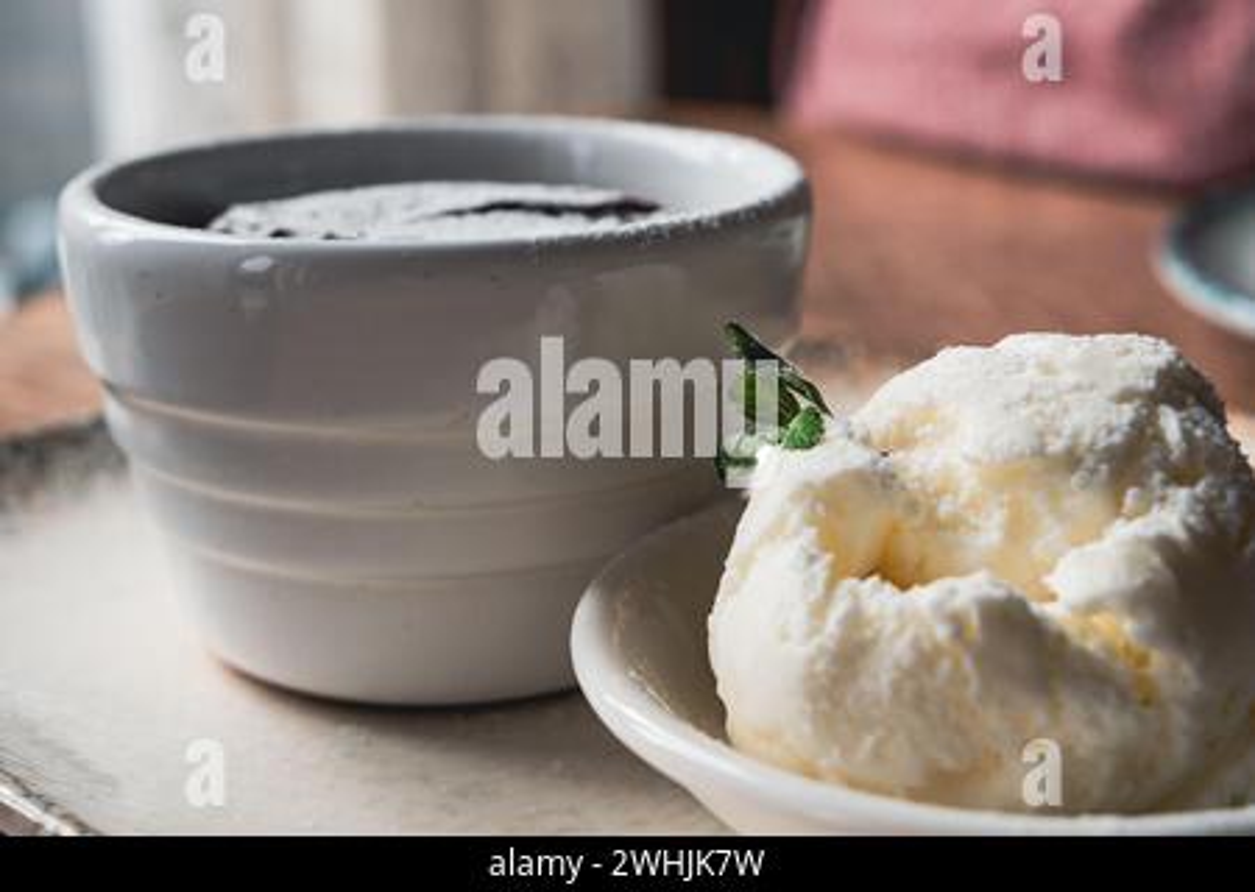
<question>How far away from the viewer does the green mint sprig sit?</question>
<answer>32.2 cm.</answer>
